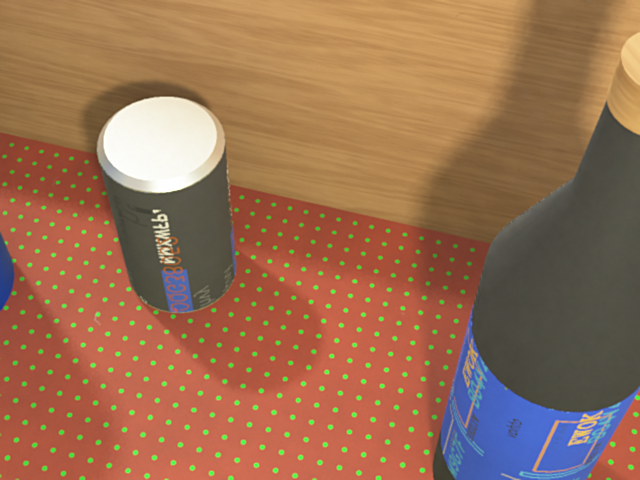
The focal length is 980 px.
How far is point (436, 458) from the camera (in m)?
0.516
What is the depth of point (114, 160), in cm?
49.7
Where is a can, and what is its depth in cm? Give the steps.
Location: (170, 201)
Edge pixels: (114, 219), (229, 190)
Span in the image = sqrt((229 - 114)^2 + (219 - 190)^2) = 119 px
Real span: about 6.3 cm
Depth = focal length * real span / span in the image = 980 * 6.3 / 119 = 51.9 cm
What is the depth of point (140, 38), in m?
0.561
